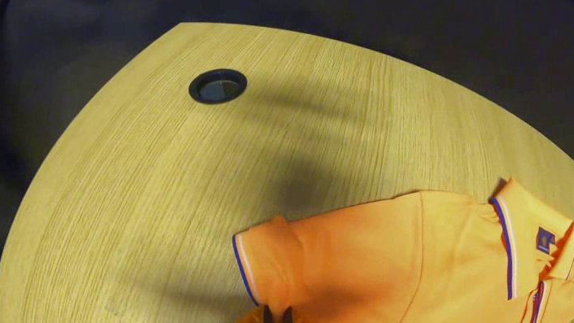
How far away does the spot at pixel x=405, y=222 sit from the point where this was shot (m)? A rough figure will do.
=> ~0.17 meters
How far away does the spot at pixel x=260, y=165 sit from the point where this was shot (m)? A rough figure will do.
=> ~0.19 meters
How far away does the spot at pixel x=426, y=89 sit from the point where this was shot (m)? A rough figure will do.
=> ~0.26 meters
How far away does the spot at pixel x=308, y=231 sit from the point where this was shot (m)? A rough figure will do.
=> ~0.17 meters
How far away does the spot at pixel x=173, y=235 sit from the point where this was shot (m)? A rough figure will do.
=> ~0.16 meters
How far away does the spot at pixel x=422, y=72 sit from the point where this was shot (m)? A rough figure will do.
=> ~0.28 meters
